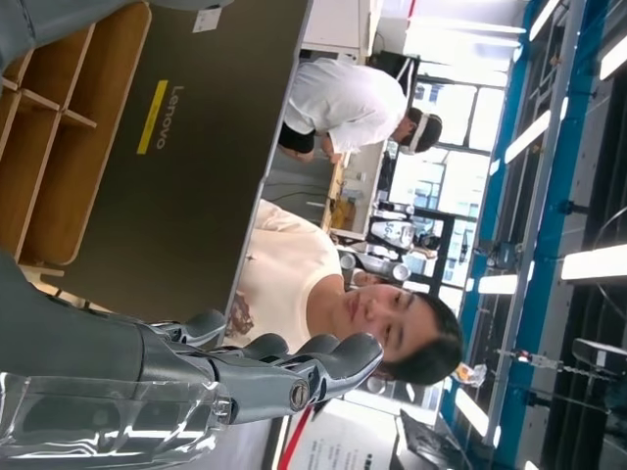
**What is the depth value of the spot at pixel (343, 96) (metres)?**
The spot at pixel (343, 96) sits about 2.080 m away.

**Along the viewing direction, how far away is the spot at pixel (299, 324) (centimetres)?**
Roughly 86.5 cm.

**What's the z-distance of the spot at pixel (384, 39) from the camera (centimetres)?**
291.1 cm from the camera.

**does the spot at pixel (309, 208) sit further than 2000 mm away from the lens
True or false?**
true

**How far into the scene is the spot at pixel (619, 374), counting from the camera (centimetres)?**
It's roughly 195.7 cm from the lens.

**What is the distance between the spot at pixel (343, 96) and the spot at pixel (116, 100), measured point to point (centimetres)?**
About 190.6 cm apart.

